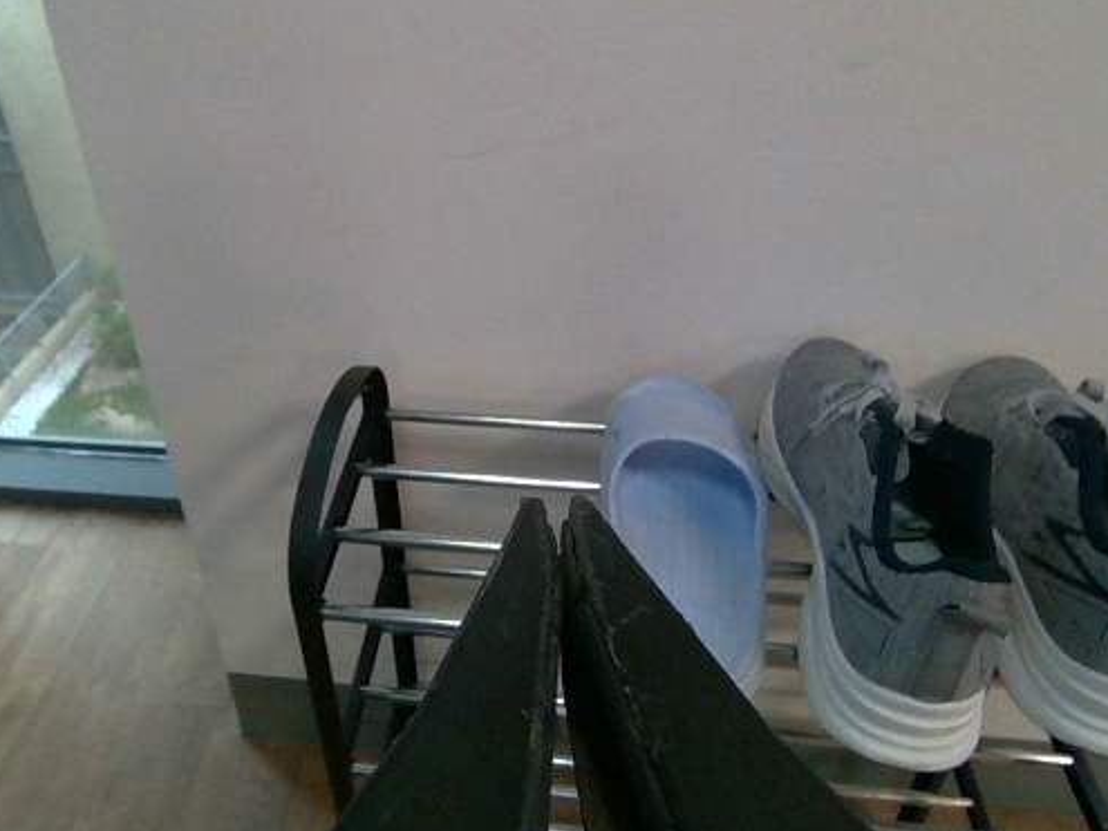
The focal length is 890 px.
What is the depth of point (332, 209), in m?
0.60
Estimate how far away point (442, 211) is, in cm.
59.0
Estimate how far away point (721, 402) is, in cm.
59.1
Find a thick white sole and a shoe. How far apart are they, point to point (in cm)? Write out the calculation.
Thick white sole: pixel (896, 729), depth ~ 40.4 cm
Shoe: pixel (1095, 480), depth ~ 44.0 cm
Difference across the image ~ 15.8 cm
Depth difference = 44.0 - 40.4 = 3.6 cm
Straight-line distance = sqrt(difference across the image**2 + depth difference**2) = sqrt(15.8**2 + 3.6**2) = 16.2 cm
